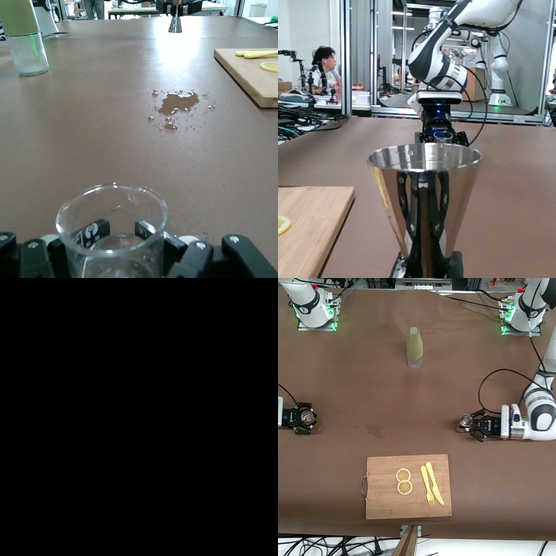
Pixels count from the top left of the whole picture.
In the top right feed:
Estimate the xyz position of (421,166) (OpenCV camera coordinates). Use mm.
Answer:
(2, 13, 141)

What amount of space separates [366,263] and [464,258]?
0.364 ft

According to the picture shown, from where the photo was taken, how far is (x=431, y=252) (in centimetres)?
11.2

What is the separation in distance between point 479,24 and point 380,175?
0.820 m

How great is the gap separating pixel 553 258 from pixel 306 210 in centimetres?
32.5

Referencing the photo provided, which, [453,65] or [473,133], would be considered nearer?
[453,65]

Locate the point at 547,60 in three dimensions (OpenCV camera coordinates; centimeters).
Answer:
(90.2, -54.6, 203.8)

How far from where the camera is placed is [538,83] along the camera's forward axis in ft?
7.103

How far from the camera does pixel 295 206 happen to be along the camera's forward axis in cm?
43.5

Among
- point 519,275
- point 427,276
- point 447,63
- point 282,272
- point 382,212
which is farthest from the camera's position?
point 447,63

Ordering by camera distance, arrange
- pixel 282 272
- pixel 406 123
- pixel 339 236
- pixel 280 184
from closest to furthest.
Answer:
pixel 282 272 → pixel 339 236 → pixel 280 184 → pixel 406 123

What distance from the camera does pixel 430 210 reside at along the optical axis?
10.4 centimetres

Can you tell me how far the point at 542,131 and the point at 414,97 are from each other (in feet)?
2.526

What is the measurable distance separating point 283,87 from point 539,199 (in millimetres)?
2445

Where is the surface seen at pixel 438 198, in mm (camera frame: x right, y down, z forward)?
(7, 20, 103)

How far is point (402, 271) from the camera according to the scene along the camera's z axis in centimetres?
13.7

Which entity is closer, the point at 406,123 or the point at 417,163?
the point at 417,163

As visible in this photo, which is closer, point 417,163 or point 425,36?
point 417,163

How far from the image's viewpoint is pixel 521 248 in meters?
0.365

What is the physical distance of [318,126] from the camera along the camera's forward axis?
126.1 cm

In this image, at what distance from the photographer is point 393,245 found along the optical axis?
0.371 m

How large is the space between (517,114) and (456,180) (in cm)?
213.5

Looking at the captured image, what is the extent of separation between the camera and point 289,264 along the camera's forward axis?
0.995 feet
